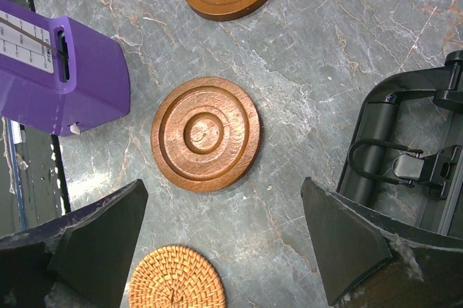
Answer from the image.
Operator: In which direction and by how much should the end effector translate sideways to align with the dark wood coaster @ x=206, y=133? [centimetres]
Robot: Left: 1.8 cm
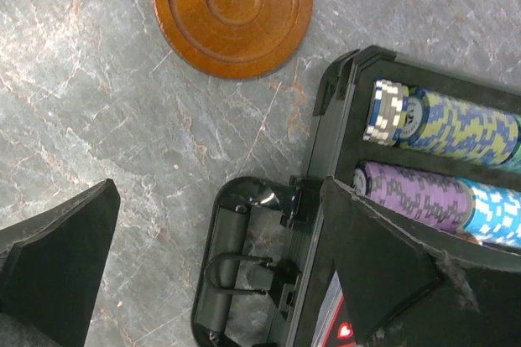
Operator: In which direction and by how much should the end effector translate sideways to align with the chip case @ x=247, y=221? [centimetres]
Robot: Right: 1.8 cm
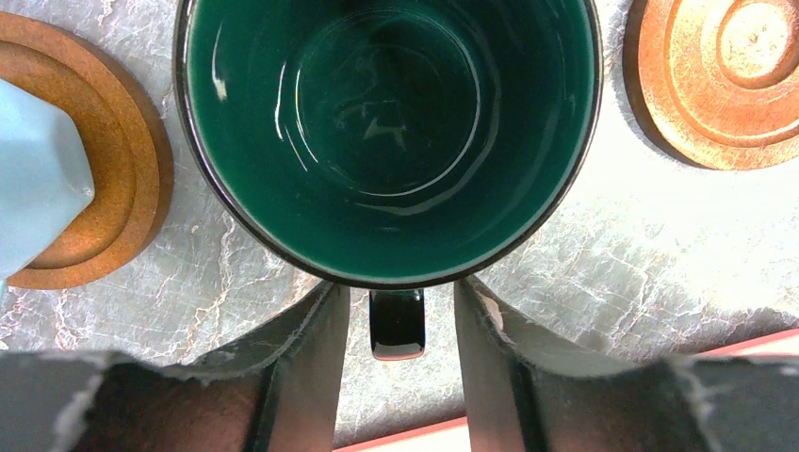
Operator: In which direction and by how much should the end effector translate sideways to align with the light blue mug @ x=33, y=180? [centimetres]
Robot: Left: 11.6 cm
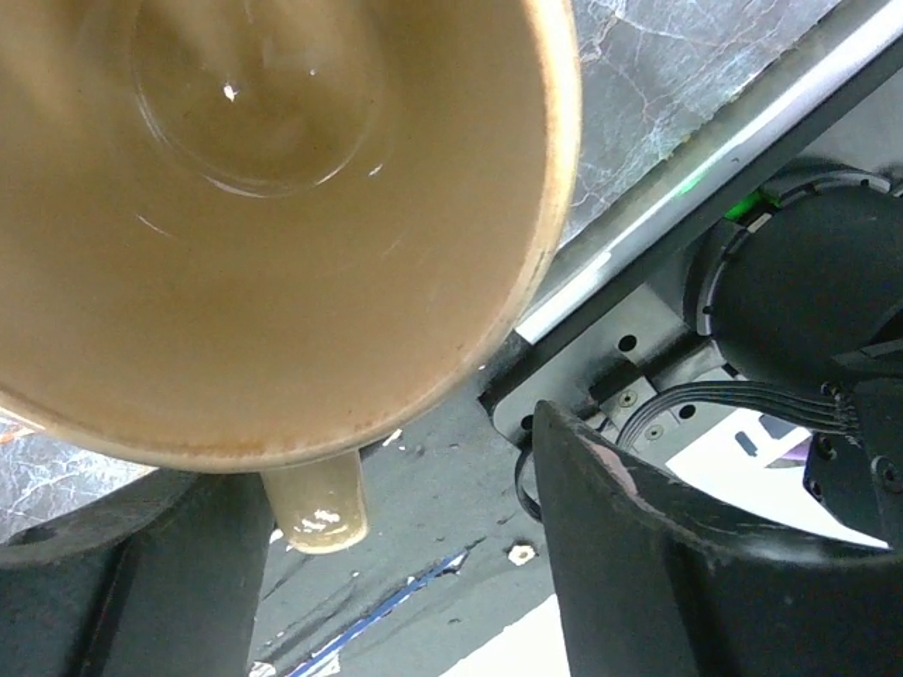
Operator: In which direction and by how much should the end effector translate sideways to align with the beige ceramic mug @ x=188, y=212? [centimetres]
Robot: Left: 4.4 cm
